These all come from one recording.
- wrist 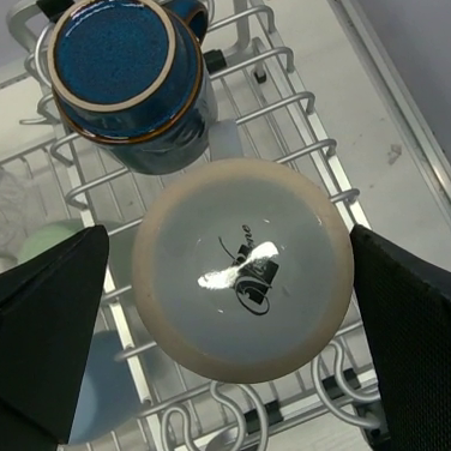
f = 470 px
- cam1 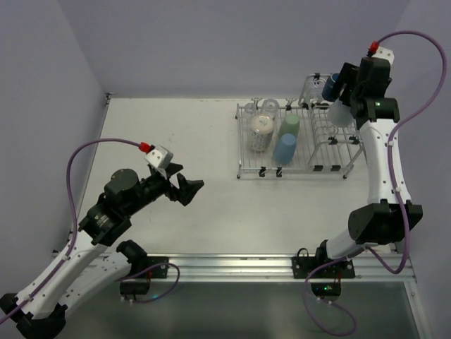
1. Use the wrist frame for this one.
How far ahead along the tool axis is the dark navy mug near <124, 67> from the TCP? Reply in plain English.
The dark navy mug near <124, 67> is 6.1 cm ahead.
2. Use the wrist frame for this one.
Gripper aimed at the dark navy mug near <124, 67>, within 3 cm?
No
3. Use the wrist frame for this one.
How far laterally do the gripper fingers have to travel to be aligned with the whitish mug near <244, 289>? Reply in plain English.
It's 0.6 cm right.
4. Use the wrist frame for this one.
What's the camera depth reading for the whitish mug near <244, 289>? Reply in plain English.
It's roughly 14.3 cm from the lens.
